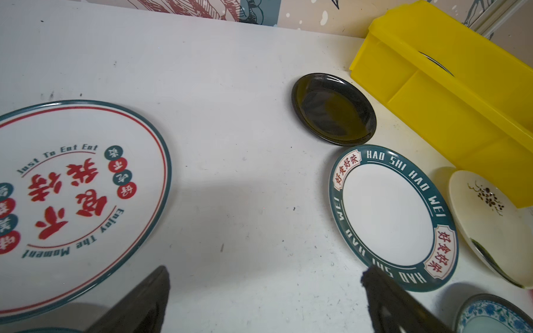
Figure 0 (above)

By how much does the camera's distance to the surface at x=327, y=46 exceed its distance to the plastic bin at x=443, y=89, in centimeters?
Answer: 14.7 centimeters
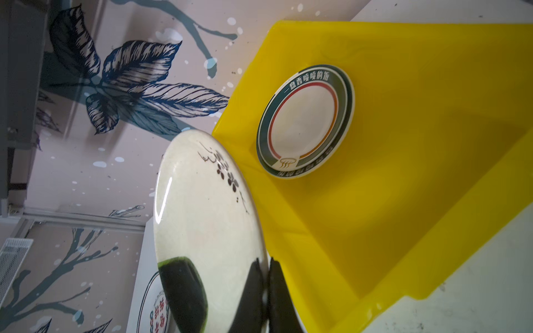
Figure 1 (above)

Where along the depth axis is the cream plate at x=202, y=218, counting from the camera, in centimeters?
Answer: 15.2 centimeters
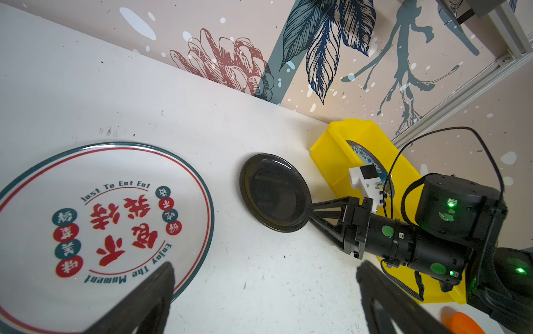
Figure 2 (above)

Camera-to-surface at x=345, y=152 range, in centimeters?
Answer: 40.3 centimeters
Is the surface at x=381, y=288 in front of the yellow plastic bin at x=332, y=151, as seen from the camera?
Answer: yep
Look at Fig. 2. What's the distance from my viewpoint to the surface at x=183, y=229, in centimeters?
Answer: 24.4 centimeters
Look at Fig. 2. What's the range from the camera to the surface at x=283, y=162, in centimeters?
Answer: 39.7 centimeters
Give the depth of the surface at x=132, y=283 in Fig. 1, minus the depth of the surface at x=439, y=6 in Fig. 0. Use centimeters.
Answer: 27.5 centimeters
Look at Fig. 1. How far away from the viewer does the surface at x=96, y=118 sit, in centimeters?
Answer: 44.7 centimeters
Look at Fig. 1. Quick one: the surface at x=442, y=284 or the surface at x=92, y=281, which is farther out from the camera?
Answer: the surface at x=92, y=281
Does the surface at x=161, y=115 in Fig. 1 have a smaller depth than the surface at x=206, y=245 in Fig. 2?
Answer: nope
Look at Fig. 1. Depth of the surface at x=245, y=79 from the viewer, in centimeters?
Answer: 36.7 centimeters
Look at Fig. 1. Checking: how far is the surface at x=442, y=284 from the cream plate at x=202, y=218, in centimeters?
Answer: 22.3 centimeters
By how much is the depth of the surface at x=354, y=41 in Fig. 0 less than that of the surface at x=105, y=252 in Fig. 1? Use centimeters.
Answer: 26.7 centimeters
